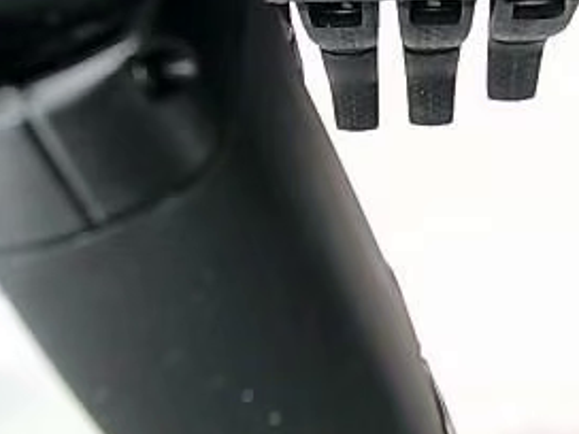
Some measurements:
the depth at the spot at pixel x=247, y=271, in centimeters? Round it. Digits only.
6
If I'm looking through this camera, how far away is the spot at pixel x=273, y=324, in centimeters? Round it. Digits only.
7
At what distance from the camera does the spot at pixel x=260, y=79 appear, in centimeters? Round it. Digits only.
6
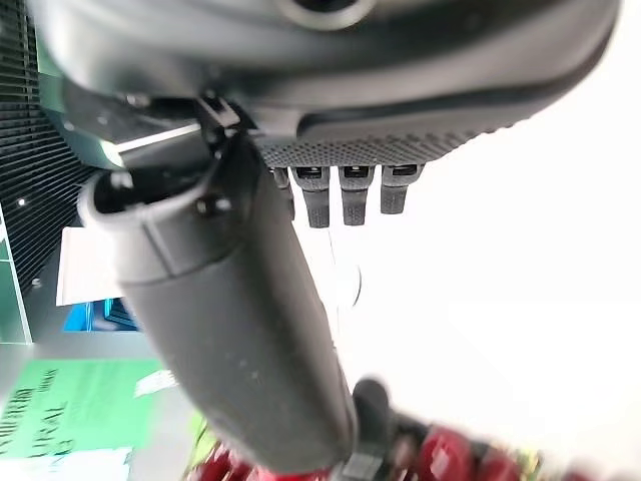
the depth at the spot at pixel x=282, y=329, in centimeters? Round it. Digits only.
7
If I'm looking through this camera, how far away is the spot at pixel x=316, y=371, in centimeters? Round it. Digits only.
8
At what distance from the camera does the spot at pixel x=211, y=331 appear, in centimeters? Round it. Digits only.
6
